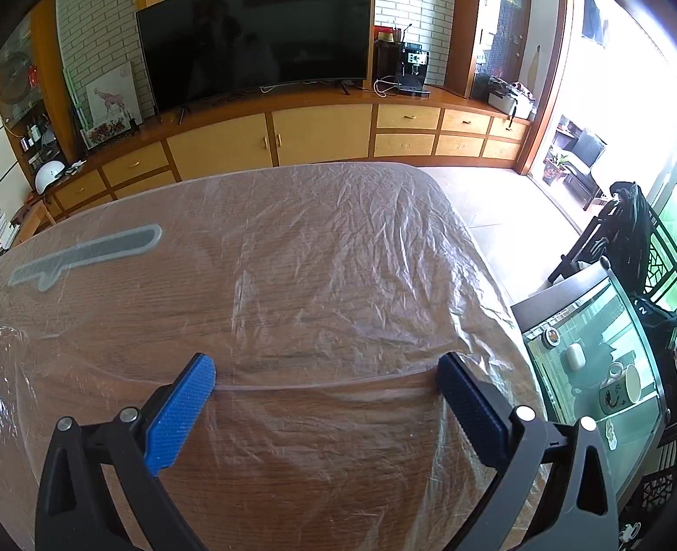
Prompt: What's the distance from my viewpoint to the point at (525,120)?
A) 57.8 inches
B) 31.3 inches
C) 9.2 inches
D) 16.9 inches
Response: A

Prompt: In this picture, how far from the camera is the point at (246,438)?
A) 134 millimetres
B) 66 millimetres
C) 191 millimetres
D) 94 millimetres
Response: D

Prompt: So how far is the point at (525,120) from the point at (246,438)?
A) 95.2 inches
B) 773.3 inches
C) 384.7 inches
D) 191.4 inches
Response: A

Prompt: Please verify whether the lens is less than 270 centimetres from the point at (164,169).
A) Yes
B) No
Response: A

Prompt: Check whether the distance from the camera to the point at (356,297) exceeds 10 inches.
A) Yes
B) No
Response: B

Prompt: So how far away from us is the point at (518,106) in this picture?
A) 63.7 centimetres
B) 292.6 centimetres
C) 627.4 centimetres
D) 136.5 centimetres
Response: D

